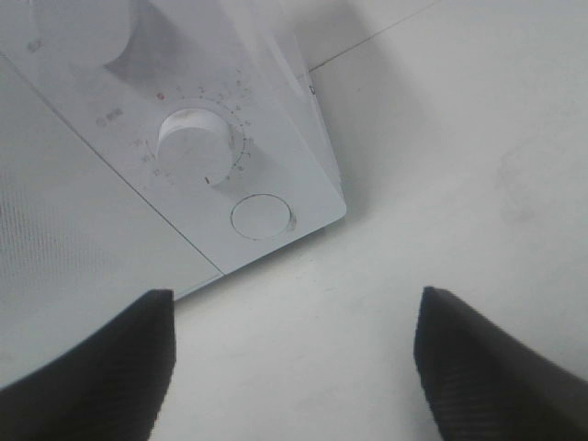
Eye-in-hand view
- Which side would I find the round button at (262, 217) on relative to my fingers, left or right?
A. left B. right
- A.
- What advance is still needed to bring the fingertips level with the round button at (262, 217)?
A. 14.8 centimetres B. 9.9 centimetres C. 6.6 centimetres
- A.
